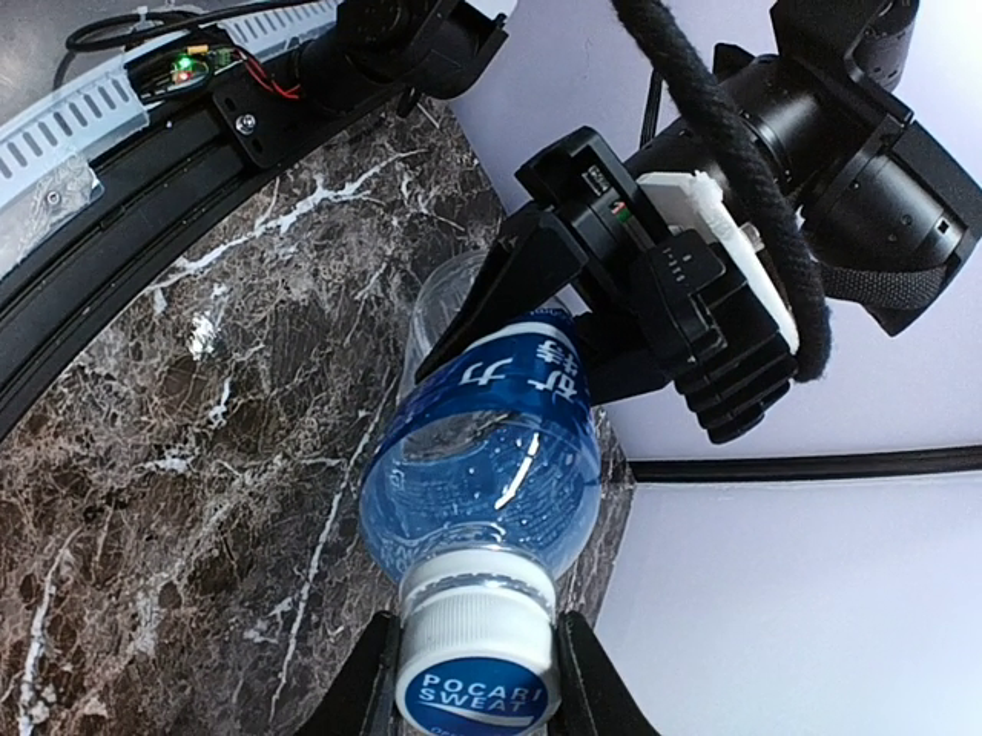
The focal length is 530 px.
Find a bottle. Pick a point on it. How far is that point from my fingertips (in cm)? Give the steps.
Where the fingertips would meet: at (478, 635), depth ≈ 9.4 cm
Bottle: at (482, 491), depth ≈ 10.8 cm
Forward = object depth − fingertip depth = 10.8 − 9.4 = 1.4 cm
Right of the fingertips ≈ 0.1 cm
Down from the fingertips ≈ -2.6 cm
Distance = √(forward² + right² + down²) = √(1.4² + 0.1² + (-2.6)²) = 3.0 cm
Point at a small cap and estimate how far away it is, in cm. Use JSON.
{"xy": [479, 675], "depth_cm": 7.5}
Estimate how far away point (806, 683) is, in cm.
50.5
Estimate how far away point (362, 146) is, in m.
0.40
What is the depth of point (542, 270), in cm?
15.9
